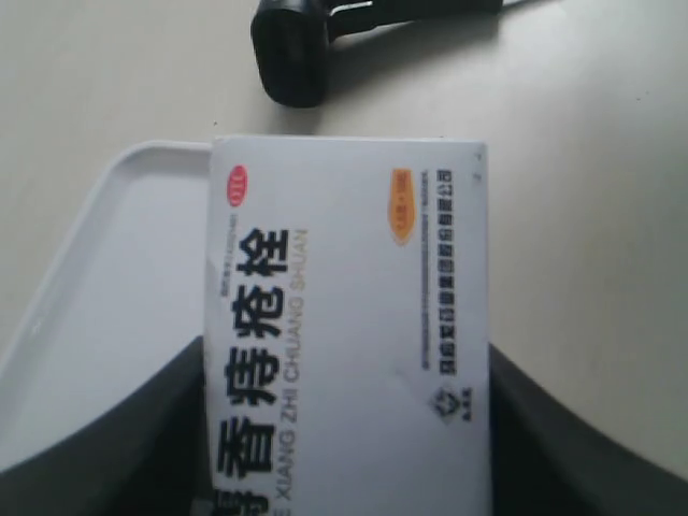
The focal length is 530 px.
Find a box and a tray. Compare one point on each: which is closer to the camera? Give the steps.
Box: at (347, 269), depth: about 9.4 cm
Tray: at (115, 309), depth: about 28.6 cm
Comparison: 9.4 < 28.6
Closer: box
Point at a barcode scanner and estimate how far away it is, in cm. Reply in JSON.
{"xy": [292, 31], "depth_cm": 29.5}
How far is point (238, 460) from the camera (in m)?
0.070
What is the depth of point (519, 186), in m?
0.276
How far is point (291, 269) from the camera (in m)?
0.095
